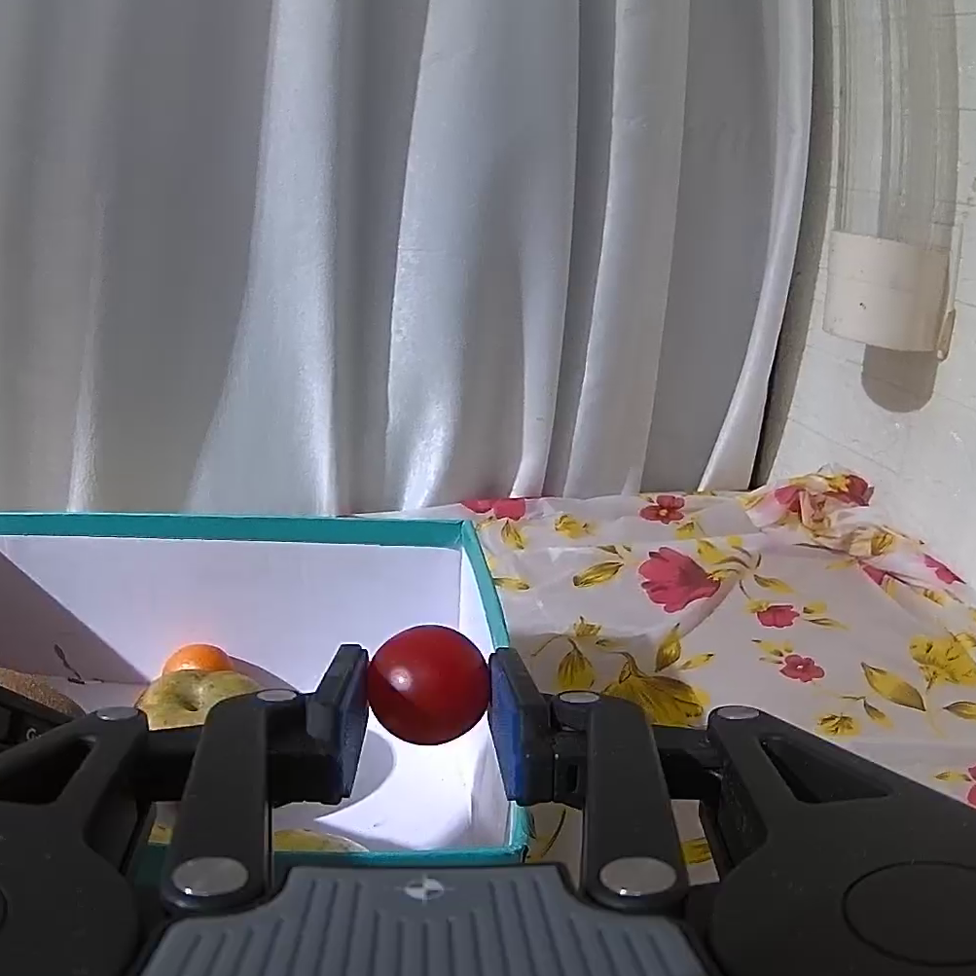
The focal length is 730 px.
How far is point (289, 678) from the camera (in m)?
0.390
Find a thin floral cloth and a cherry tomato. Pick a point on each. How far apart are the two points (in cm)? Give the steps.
Thin floral cloth: pixel (805, 615), depth ~ 47.4 cm
Cherry tomato: pixel (427, 685), depth ~ 13.2 cm
Difference in the image plane ~ 28.3 cm
Depth difference = 47.4 - 13.2 = 34.2 cm
Total distance = sqrt(difference in the image plane**2 + depth difference**2) = sqrt(28.3**2 + 34.2**2) = 44.4 cm
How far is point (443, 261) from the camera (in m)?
0.531
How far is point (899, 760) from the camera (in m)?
0.325
